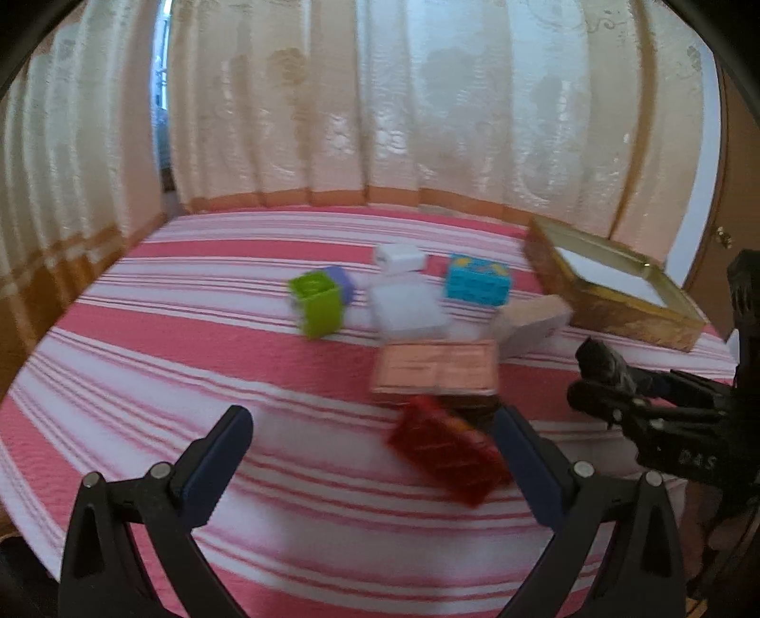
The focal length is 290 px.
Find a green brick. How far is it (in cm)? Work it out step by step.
Pixel: (315, 294)
Edge pixels: (307, 273), (328, 334)
Apparent size = √((328 − 307)² + (334 − 273)²) = 65 px
Actual size ≈ 5.0 cm
Depth = focal length × actual size / apparent size = 290 × 5.0 / 65 = 22.3 cm
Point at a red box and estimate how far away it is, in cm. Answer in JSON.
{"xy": [439, 443], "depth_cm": 13.8}
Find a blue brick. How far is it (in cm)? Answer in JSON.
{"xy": [473, 280], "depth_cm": 25.9}
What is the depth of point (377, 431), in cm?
16.7
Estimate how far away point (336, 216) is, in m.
0.438
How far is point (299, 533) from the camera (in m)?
0.117
